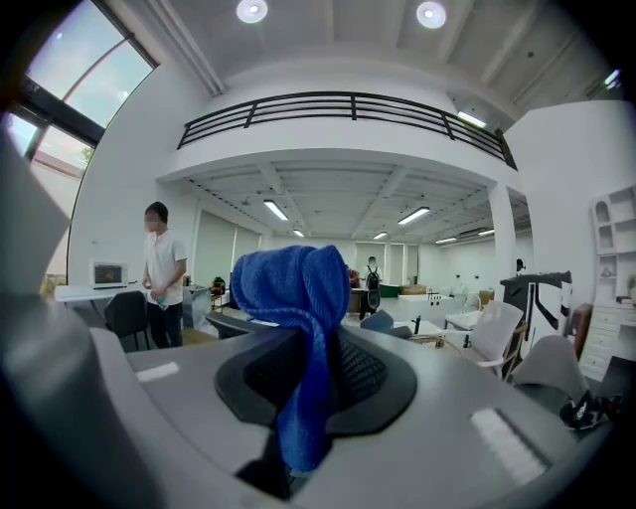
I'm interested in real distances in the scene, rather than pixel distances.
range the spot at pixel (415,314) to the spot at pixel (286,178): 4.4 m
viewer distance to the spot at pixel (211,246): 3.5 m
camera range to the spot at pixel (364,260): 6.0 m
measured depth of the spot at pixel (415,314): 3.4 m
